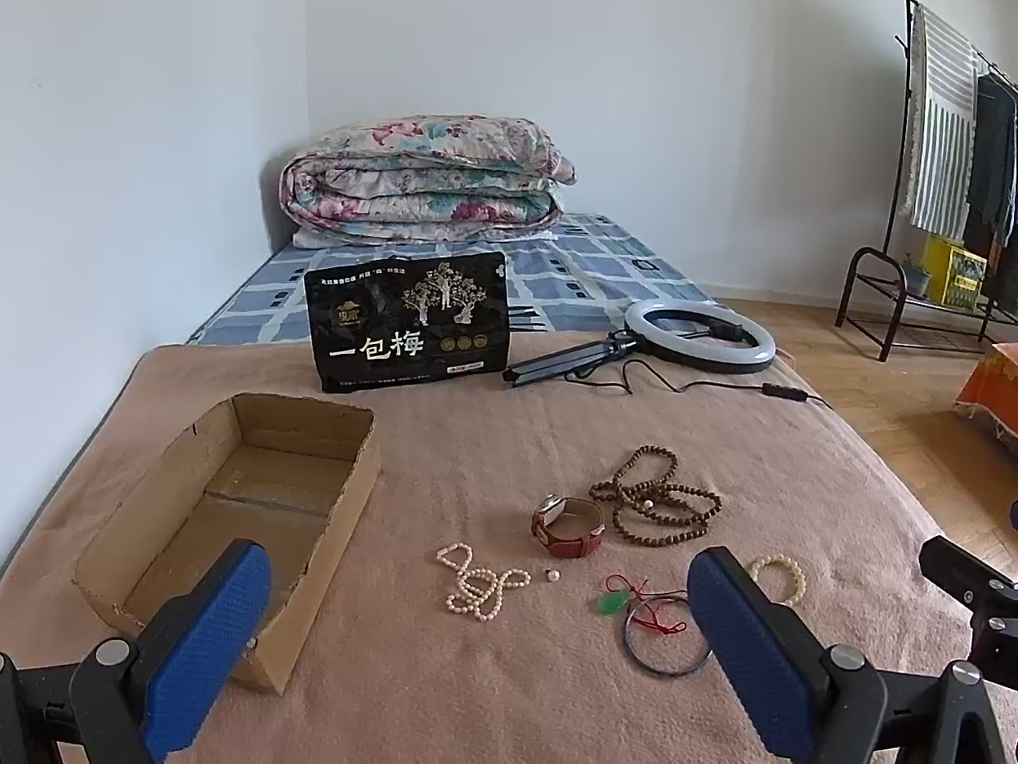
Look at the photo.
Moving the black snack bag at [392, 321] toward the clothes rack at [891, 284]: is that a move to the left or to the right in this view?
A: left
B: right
B
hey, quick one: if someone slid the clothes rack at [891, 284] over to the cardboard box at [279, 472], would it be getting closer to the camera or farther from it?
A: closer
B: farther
A
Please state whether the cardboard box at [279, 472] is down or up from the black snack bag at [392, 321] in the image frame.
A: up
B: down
B
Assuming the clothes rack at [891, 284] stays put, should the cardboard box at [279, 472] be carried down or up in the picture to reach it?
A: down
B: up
B
